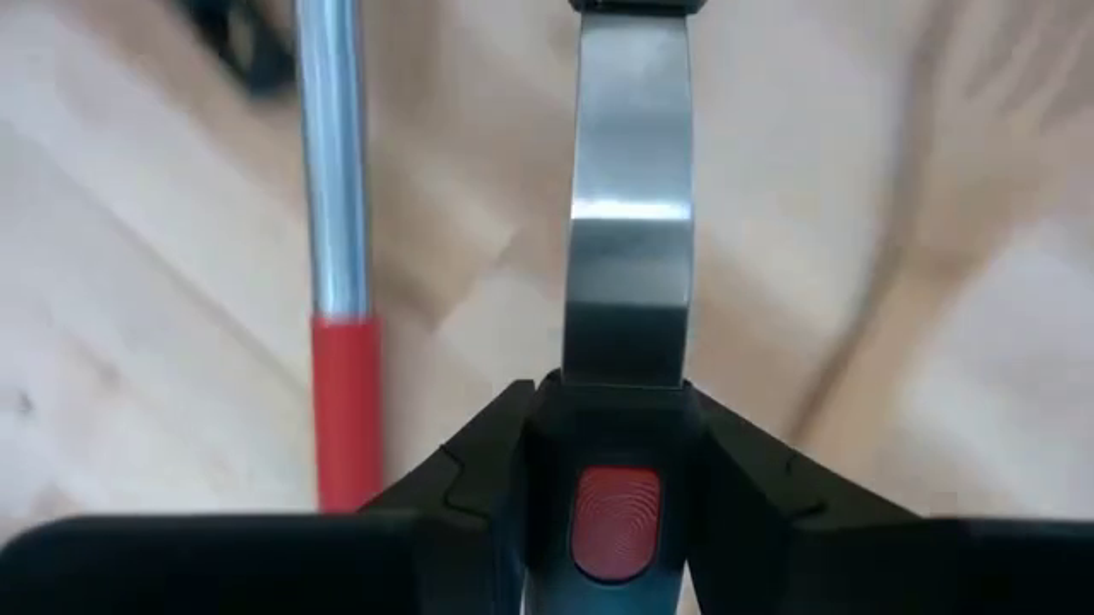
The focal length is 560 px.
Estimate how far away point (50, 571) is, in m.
0.035
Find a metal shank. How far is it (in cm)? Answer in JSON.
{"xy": [633, 229], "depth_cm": 8.1}
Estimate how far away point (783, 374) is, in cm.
17.8
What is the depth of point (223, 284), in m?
0.191
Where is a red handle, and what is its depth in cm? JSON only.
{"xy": [344, 339], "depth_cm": 16.6}
